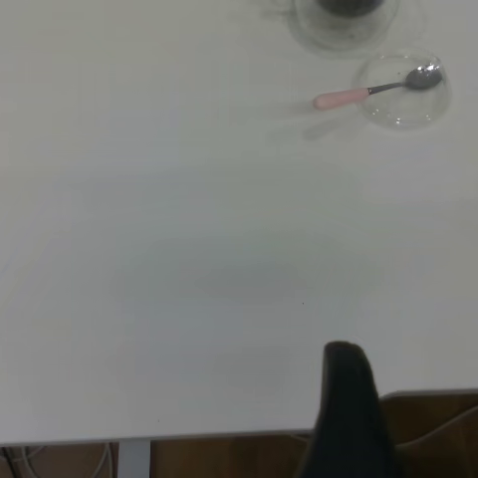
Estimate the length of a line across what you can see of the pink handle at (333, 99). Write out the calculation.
Physical size ≈ 5.3 cm
Edges: (313, 104), (368, 93)
Size in pixels = √((368 - 313)² + (104 - 93)²) = 56 px
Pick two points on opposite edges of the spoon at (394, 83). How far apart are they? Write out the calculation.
Physical size ≈ 12.7 cm
Edges: (314, 100), (441, 74)
Size in pixels = √((441 - 314)² + (100 - 74)²) = 130 px
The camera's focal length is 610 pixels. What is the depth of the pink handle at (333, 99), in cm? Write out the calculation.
Distance = focal length × physical size / size in pixels = 610 × 5.3 / 56 = 57.7 cm
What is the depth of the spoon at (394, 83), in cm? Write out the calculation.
Distance = focal length × physical size / size in pixels = 610 × 12.7 / 130 = 59.6 cm
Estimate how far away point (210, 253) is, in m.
0.51
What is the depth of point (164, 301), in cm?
49.3
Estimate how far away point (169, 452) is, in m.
1.18
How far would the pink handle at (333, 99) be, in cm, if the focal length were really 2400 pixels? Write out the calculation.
Distance = focal length × physical size / size in pixels = 2400 × 5.3 / 56 = 227.1 cm
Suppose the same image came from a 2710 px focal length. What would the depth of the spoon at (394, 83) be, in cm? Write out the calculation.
Distance = focal length × physical size / size in pixels = 2710 × 12.7 / 130 = 264.7 cm
